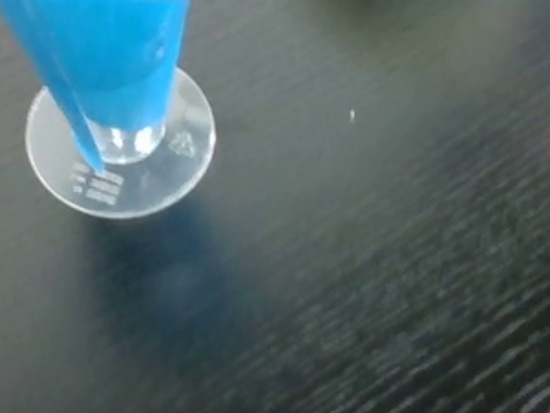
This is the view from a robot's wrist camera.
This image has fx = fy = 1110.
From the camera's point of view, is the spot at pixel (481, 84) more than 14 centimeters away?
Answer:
Yep.
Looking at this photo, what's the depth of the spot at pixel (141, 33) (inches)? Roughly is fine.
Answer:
9 inches.
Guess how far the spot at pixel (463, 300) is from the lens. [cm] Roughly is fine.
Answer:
30 centimeters.
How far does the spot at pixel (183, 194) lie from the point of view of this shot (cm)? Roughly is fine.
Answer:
31 centimeters.
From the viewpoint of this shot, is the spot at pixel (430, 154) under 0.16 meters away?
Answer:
Nope.
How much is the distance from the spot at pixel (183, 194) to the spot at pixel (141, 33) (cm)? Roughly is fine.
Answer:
8 centimeters.
